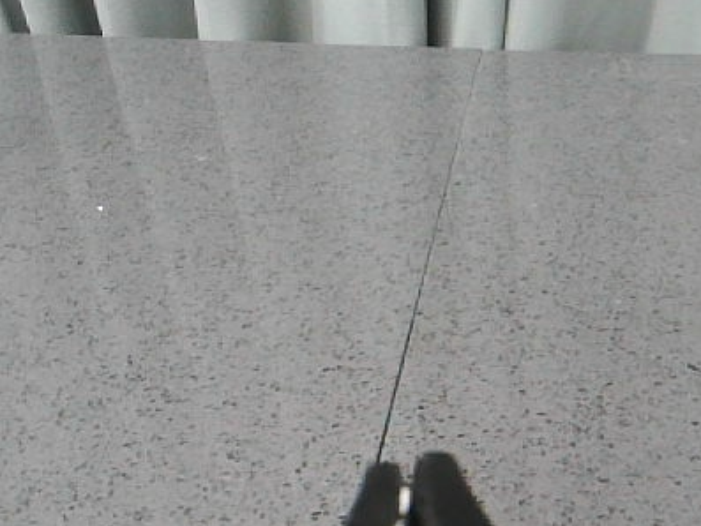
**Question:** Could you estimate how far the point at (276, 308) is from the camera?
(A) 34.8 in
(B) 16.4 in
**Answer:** (B)

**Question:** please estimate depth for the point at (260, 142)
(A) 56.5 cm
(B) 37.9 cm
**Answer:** (A)

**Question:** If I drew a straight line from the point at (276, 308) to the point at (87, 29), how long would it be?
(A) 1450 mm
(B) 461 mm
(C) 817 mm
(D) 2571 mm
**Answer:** (B)

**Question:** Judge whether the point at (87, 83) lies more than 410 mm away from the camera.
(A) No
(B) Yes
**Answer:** (B)

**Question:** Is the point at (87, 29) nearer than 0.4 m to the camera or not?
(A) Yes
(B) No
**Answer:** (B)

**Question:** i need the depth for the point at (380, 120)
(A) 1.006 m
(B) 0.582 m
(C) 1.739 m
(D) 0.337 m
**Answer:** (B)

